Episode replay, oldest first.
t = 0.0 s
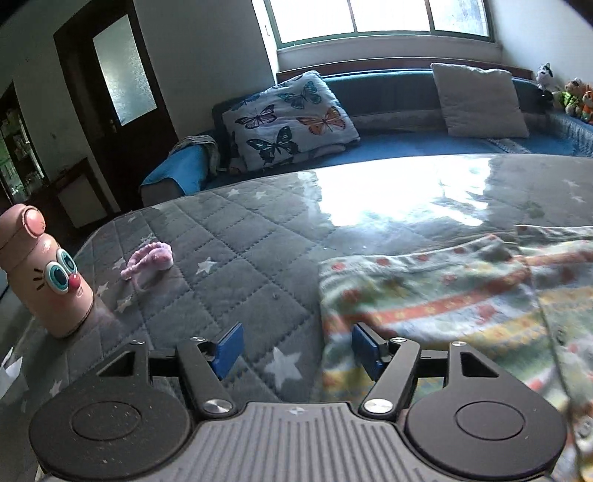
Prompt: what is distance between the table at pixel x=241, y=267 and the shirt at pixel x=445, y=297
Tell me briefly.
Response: Somewhere around 0.171 metres.

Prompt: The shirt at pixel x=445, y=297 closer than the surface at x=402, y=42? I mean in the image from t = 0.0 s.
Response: yep

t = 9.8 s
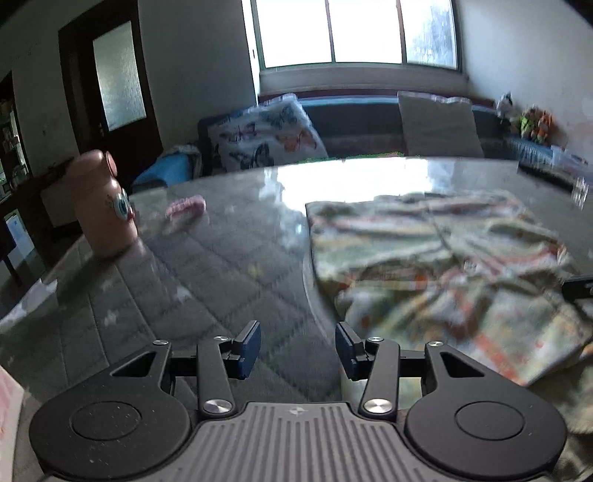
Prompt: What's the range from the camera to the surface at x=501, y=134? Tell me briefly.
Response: Maybe 1.545 metres.

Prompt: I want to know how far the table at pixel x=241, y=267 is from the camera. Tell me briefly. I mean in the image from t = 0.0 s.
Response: About 0.245 metres from the camera.

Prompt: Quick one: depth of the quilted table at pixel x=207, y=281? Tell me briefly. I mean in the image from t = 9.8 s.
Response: 0.271 metres or so.

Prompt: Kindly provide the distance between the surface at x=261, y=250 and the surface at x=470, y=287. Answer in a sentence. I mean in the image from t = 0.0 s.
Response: It's about 0.184 metres.

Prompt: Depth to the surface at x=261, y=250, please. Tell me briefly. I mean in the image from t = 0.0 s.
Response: 0.259 metres.

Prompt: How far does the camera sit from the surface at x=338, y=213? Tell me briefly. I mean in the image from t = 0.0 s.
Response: 0.277 metres from the camera.

